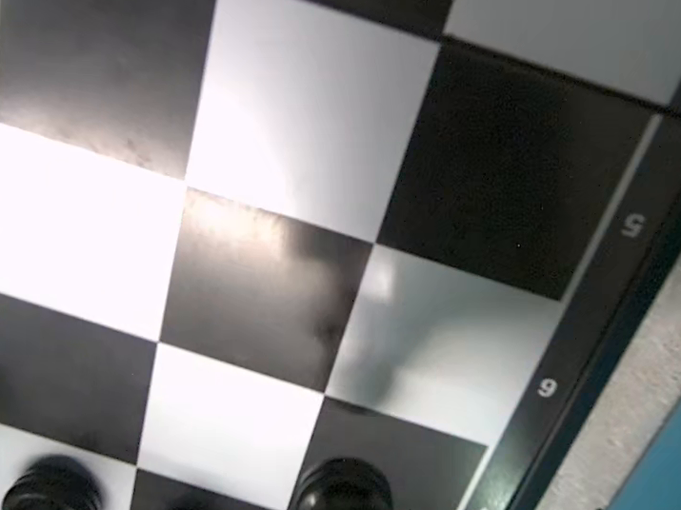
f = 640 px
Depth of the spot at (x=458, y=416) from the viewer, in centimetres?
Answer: 12.0 cm.
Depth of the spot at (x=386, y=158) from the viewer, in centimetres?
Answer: 9.7 cm.
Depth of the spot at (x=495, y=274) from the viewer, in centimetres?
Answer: 10.5 cm.
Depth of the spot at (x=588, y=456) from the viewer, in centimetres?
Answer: 14.3 cm.
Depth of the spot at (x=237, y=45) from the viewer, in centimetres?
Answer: 9.1 cm.
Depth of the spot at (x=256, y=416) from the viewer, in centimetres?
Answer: 12.5 cm.
